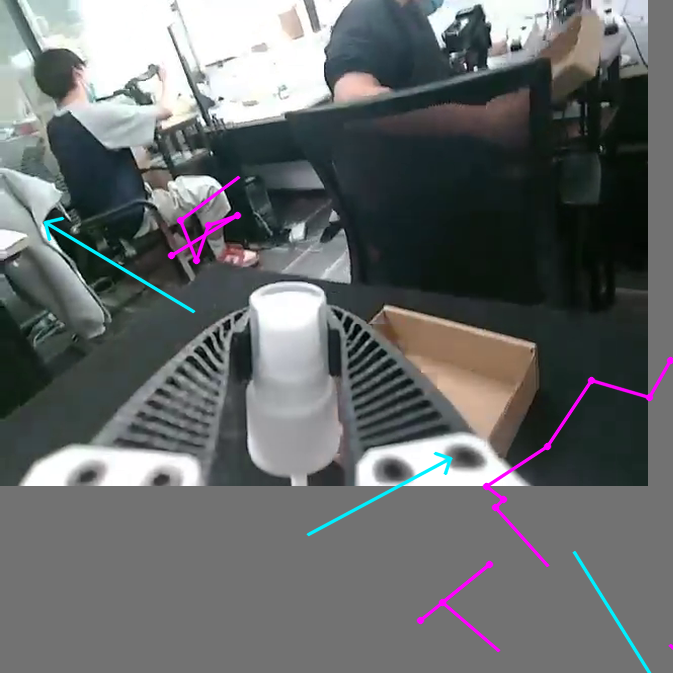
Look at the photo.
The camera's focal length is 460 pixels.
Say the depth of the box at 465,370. 0.43 m.
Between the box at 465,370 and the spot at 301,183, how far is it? 2.24 m.
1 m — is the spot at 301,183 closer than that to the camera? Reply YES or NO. NO.
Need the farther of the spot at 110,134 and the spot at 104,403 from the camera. The spot at 110,134.
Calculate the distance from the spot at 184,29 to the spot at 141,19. 0.27 m.
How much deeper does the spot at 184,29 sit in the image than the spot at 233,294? 1.79 m.
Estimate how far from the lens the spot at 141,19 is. 2.53 m.
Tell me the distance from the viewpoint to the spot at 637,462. 0.32 m.
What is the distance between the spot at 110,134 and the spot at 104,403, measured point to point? 1.46 m.
